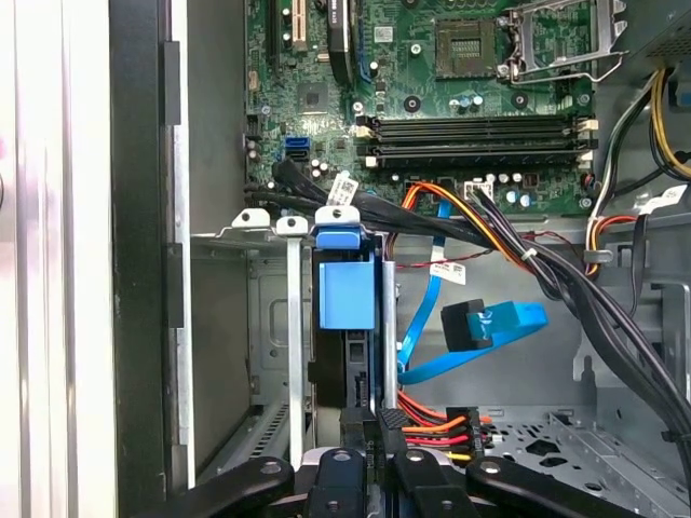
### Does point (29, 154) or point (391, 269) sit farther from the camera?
point (29, 154)

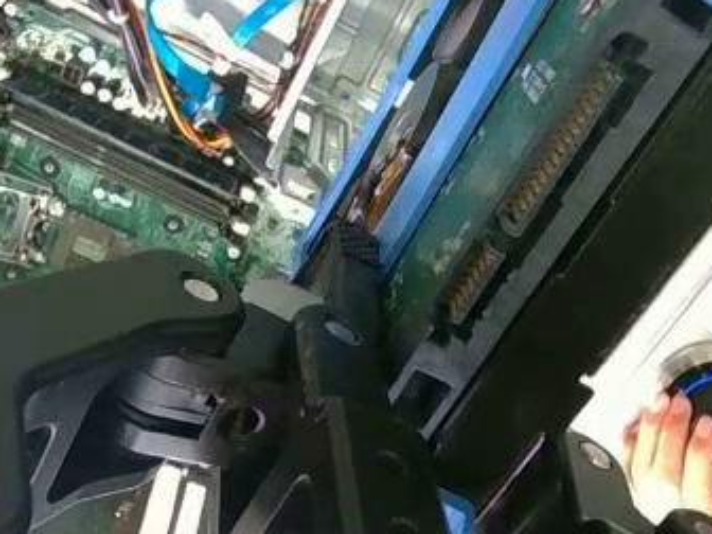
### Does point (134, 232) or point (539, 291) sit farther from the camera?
point (134, 232)

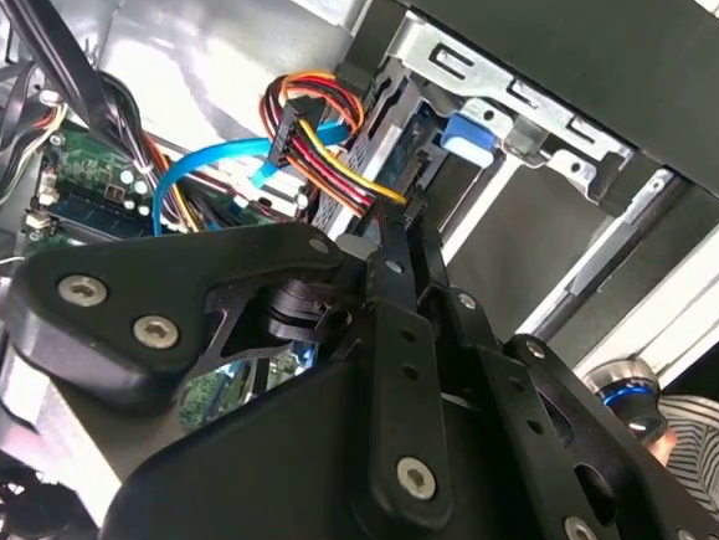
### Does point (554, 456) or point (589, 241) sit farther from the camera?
point (589, 241)

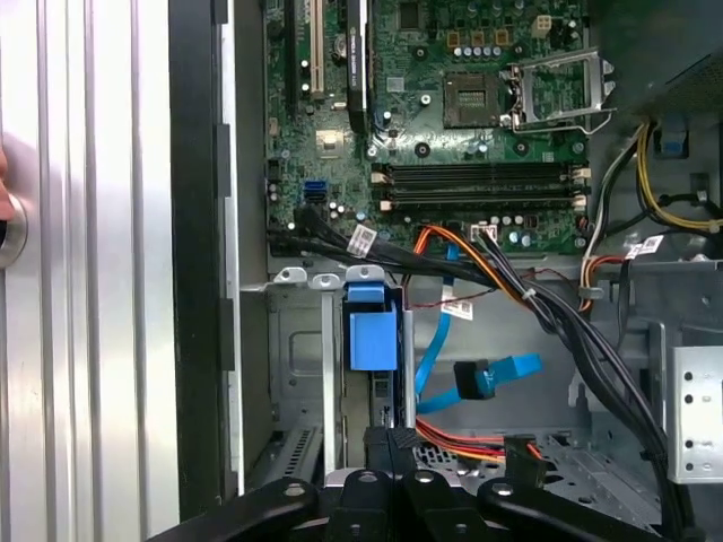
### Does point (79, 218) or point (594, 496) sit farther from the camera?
point (79, 218)

